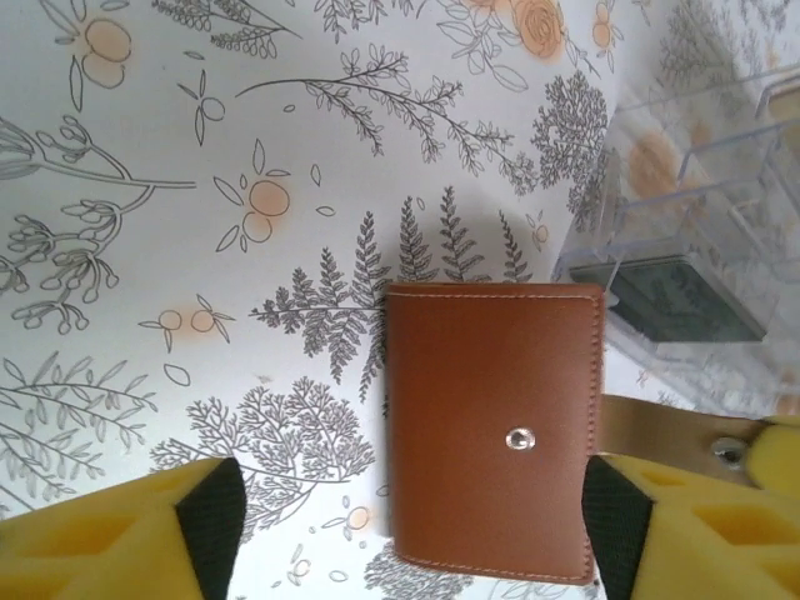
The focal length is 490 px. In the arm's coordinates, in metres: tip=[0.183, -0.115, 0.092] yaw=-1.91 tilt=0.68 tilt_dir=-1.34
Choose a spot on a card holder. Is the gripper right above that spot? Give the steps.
Card holder: at (494, 431)
Spot straight below the gripper: (274, 384)
Offset right in the picture ≈ 0.060 m
Offset up in the picture ≈ -0.017 m
Picture right, in the arm's axes = (cos(yaw), sin(yaw)) = (cos(-1.91), sin(-1.91)) = (-0.333, -0.943)
Picture up, in the arm's axes = (-sin(yaw), cos(yaw)) = (0.943, -0.333)
Move = offset right * picture right + offset up * picture up = 0.060 * (-0.333, -0.943) + (-0.017) * (0.943, -0.333) = (-0.036, -0.051) m
Target = tip + move = (0.183, -0.115) + (-0.036, -0.051) = (0.147, -0.166) m
Distance to move = sqrt((-0.036)^2 + (-0.051)^2) = 0.062 m
Lined up (within 0.02 m)? 0.062 >= 0.02, so no
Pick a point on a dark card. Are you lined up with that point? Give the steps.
Dark card: at (681, 300)
Spot straight below the gripper: (274, 384)
Offset right in the picture ≈ 0.171 m
Offset up in the picture ≈ 0.018 m
Picture right, in the arm's axes = (cos(yaw), sin(yaw)) = (cos(-1.91), sin(-1.91)) = (-0.333, -0.943)
Picture up, in the arm's axes = (-sin(yaw), cos(yaw)) = (0.943, -0.333)
Move = offset right * picture right + offset up * picture up = 0.171 * (-0.333, -0.943) + 0.018 * (0.943, -0.333) = (-0.040, -0.167) m
Target = tip + move = (0.183, -0.115) + (-0.040, -0.167) = (0.143, -0.282) m
Distance to move = sqrt((-0.040)^2 + (-0.167)^2) = 0.172 m
Lined up (within 0.02 m)? 0.172 >= 0.02, so no
